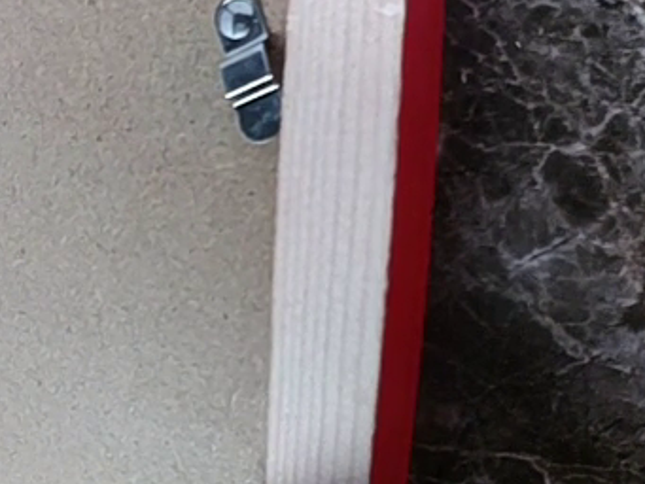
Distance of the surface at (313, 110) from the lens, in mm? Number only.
82
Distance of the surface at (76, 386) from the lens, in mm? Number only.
124
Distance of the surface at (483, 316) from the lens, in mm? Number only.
94
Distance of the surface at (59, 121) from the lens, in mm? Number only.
116
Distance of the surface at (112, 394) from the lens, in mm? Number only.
120
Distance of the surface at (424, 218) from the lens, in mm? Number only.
88
